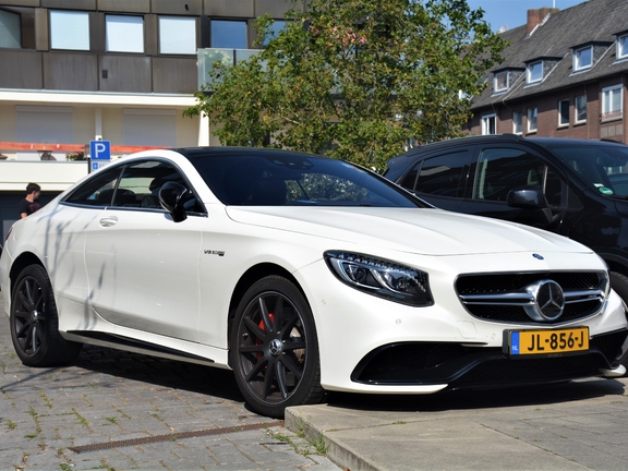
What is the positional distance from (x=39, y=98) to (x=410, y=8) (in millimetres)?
14540

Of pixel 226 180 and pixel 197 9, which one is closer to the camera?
pixel 226 180

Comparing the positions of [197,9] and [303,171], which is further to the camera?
[197,9]

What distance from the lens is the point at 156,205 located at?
270 inches

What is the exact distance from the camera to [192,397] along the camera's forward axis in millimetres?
6593

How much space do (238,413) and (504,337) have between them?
1690 millimetres

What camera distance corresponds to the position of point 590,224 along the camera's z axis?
7.40 m

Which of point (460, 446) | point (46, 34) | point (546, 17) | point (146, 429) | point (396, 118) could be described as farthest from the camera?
point (546, 17)

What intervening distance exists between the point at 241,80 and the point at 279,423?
70.4 ft

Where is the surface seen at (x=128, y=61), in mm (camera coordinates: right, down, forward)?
(-6188, -5789, 34087)

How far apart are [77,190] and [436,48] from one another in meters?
17.1

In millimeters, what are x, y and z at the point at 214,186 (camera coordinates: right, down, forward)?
(-629, -306, 6452)

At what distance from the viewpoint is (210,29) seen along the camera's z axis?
114 ft

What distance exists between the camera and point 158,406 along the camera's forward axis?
20.7ft

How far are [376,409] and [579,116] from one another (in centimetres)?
5289

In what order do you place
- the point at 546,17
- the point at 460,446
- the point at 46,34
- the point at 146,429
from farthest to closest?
the point at 546,17 → the point at 46,34 → the point at 146,429 → the point at 460,446

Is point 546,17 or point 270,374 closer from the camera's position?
point 270,374

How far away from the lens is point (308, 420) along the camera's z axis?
515cm

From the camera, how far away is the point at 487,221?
6.31m

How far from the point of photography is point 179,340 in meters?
6.35

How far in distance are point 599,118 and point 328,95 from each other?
32796mm

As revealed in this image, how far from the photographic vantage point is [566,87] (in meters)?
56.6

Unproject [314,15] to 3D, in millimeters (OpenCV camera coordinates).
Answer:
(13, -5349, 24938)
